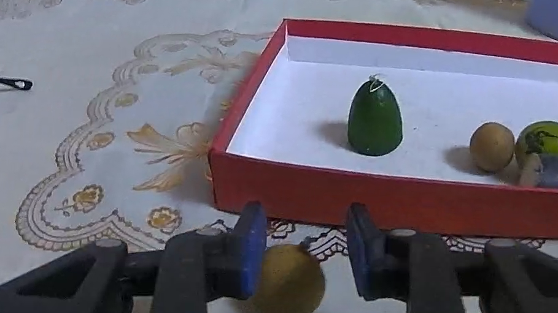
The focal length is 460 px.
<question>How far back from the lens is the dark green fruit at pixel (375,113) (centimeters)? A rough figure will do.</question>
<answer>approx. 24 centimeters</answer>
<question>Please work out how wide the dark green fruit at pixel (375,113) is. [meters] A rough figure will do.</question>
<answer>approx. 0.03 meters</answer>
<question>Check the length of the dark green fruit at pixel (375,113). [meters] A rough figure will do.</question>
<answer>approx. 0.04 meters</answer>
